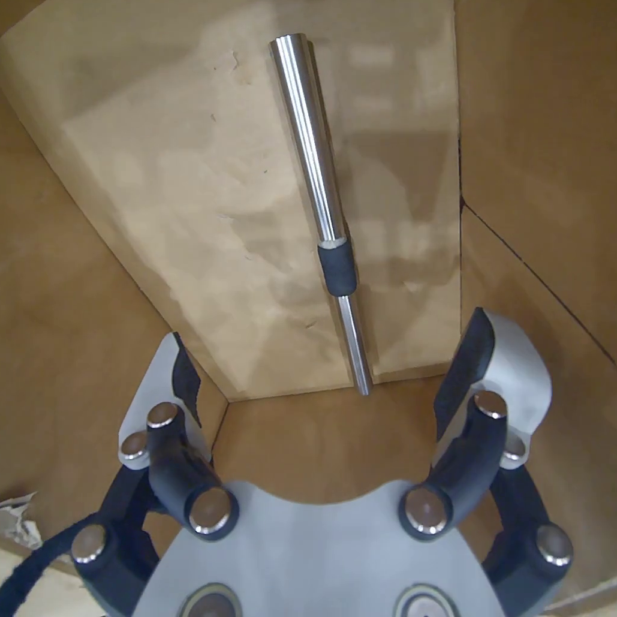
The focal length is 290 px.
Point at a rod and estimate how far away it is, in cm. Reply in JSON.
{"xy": [319, 165], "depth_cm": 14.1}
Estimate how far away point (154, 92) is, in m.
0.133
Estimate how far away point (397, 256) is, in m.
0.182
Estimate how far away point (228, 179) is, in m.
0.158
